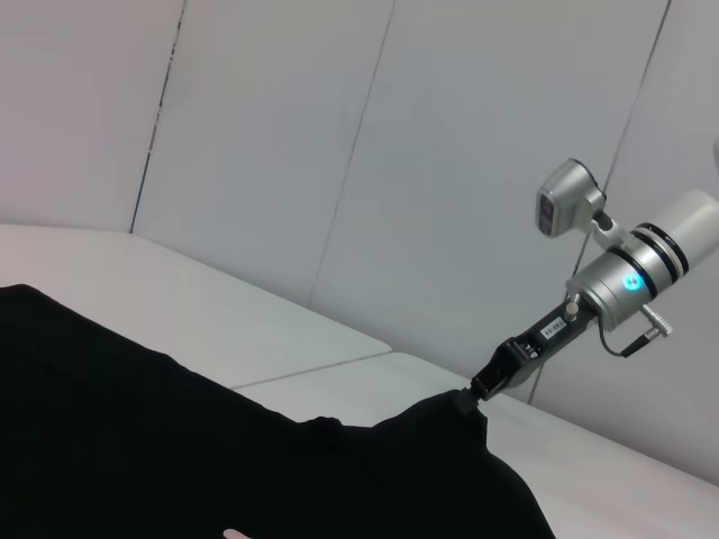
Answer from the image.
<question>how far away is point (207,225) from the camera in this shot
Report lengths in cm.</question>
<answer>108.7 cm.</answer>
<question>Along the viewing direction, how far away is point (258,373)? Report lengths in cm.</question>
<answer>70.4 cm.</answer>
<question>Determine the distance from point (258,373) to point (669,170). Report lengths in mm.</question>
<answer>521 mm.</answer>
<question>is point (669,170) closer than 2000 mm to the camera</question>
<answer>Yes.</answer>
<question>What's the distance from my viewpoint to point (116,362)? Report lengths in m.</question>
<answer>0.611 m.</answer>
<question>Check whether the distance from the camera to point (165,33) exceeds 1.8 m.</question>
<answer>No.</answer>
